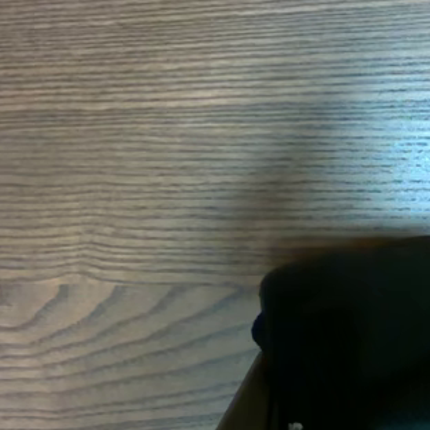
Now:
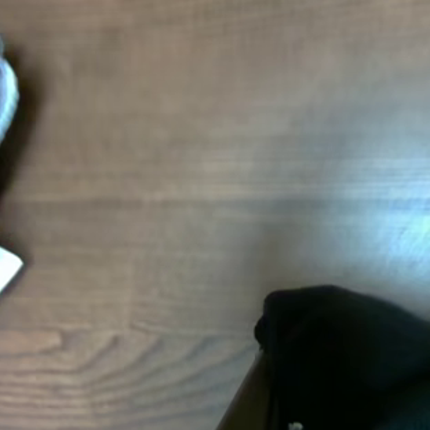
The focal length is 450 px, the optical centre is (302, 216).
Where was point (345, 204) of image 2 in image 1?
[347, 113]
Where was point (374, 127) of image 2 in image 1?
[386, 4]
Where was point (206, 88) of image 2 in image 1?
out of view
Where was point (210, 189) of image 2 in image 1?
[170, 95]
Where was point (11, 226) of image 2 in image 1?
out of view
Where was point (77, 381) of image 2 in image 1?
[23, 339]
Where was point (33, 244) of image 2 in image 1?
out of view
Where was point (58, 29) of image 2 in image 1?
out of view
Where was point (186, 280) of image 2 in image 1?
[146, 214]
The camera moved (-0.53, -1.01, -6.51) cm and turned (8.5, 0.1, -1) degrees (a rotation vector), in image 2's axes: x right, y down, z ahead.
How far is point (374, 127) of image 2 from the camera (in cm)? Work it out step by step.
Same point in image 1: (386, 4)
Lens distortion: small
With the camera's turn undone = (386, 4) rotated by (-8.5, -0.1, 1) degrees = (383, 82)
Shift in y = 82 - 127 = -45 px
Pixels from centre = 82 - 216 = -134 px
Depth = (focal length * move down - pixels from centre * move ahead) / shift = (450 * (-1.01) - (-134) * (-6.51)) / (-45) = (-454.5 - 872.34) / (-45) = -1326.84 / (-45) = 29.5 cm
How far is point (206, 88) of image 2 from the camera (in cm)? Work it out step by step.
Same point in image 1: out of view, so can't triangulate
Depth ~ 30.0 cm
